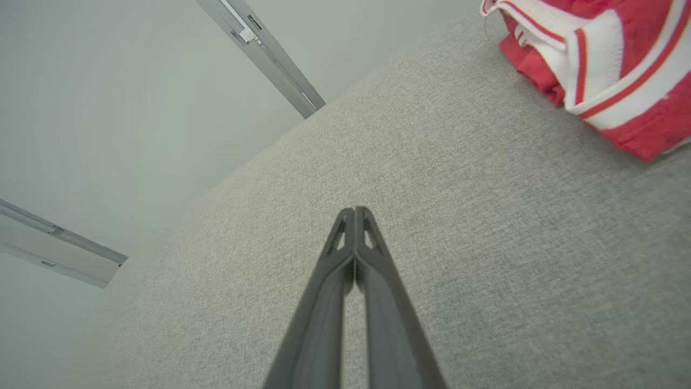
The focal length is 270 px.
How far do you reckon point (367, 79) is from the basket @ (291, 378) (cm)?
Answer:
basket not found
how far between point (503, 41) and the red garment @ (609, 65)
Use cm.
Answer:
11.4 centimeters
Using depth, how far is point (615, 254) from point (69, 54) (cm)?
Answer:
91.4 centimeters
